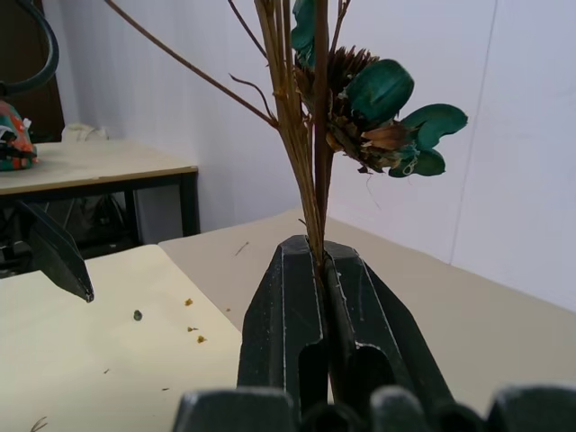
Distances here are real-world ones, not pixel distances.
### What's the straight distance from the spot at pixel (213, 414) over to the spot at pixel (372, 163)?
Best guess: 6.9 cm.

### What depth does the camera see the spot at pixel (569, 184) at?
44.7 cm.

### The spot at pixel (485, 81) — depth?
50.1 cm from the camera.

### Which has more distance from the camera: the spot at pixel (443, 129) or the spot at pixel (34, 168)?
The spot at pixel (34, 168), it's more distant.

### Could you work out the distance between the spot at pixel (569, 184) and the spot at pixel (443, 129)?
About 47.8 cm, straight-line.

### Let me know the depth of the spot at pixel (213, 414).
Estimated at 4.5 cm.

### which one closer to camera, the spot at pixel (372, 163) or the spot at pixel (67, 240)?
The spot at pixel (372, 163).

### What's the distance between the spot at pixel (67, 240) and the spot at pixel (34, 168)?
Close to 113.6 cm.

